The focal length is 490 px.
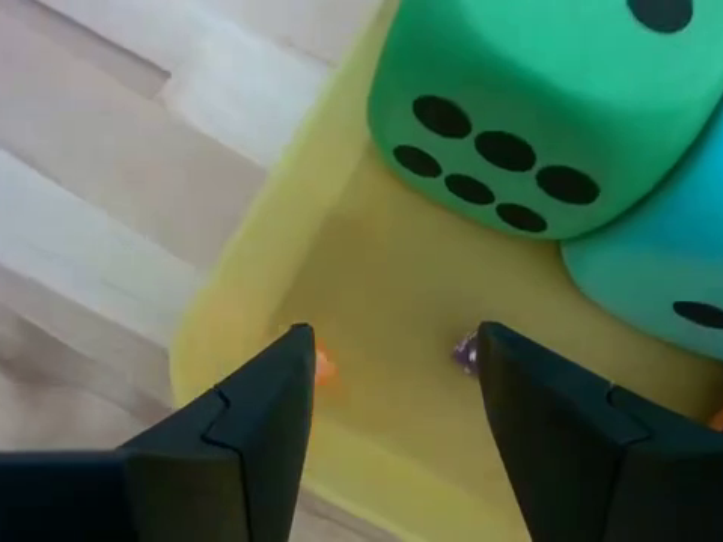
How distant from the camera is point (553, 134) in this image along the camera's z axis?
0.12m

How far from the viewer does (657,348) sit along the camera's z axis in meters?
0.18

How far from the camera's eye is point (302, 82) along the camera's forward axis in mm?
188

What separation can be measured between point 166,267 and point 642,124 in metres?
0.15

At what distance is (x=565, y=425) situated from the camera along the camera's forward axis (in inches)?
2.78

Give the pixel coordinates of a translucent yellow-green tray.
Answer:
(231, 295)

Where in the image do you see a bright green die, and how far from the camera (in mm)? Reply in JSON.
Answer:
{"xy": [543, 76], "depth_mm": 108}

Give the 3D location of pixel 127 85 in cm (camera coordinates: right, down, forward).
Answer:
(-8.7, -6.9, 18.1)

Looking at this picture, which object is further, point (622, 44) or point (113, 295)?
point (113, 295)

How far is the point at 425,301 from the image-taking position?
0.18m

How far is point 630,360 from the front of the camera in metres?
0.18

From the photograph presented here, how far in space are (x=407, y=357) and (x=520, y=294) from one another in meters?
0.05

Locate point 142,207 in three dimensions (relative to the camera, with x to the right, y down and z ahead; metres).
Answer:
(-0.078, -0.023, 0.174)

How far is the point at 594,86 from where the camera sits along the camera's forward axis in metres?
0.11

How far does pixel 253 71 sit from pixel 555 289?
5.53 inches

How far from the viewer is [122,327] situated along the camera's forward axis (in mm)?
166

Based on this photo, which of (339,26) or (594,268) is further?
(339,26)

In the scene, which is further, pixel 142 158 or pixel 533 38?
pixel 142 158

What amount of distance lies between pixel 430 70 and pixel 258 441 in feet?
0.31
